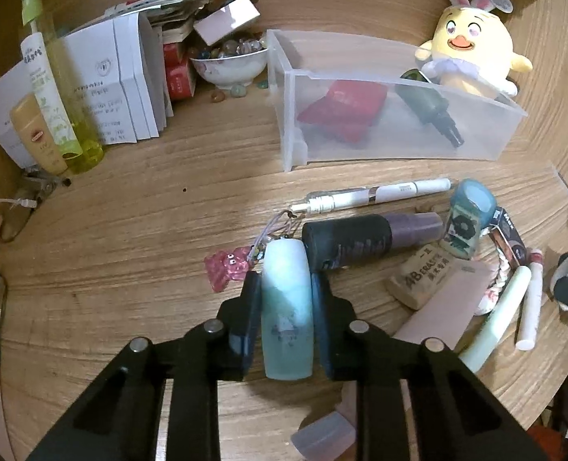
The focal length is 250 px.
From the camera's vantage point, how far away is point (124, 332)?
11.2 cm

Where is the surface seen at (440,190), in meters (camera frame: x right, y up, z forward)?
(0.122, 0.030, 0.166)

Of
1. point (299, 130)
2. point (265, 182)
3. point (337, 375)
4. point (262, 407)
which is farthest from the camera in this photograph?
point (265, 182)

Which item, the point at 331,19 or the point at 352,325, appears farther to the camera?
the point at 331,19

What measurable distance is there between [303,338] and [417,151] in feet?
0.581

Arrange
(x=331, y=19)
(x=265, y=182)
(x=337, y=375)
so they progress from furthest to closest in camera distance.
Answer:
(x=331, y=19) > (x=265, y=182) > (x=337, y=375)

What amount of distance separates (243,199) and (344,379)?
0.130 metres

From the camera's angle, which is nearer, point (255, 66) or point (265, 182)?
point (265, 182)

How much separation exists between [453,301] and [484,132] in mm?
176

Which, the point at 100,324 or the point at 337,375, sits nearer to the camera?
the point at 337,375

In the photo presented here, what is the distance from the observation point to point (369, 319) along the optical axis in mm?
119

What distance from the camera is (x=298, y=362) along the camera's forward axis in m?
0.098

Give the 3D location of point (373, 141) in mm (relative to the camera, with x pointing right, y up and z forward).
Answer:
(68, 67, 172)

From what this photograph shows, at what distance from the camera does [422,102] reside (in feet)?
0.463

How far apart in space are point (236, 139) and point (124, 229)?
0.121m

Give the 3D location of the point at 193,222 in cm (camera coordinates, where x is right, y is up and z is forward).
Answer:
(-5.9, 0.5, 15.6)

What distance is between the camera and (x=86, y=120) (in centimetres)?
17.2

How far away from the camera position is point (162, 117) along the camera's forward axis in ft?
0.707

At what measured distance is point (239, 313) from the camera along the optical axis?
8.8 centimetres

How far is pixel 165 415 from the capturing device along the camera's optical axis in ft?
0.297

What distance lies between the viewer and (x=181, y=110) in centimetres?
24.8

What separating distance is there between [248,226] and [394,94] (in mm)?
130

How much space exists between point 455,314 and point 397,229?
5.7cm
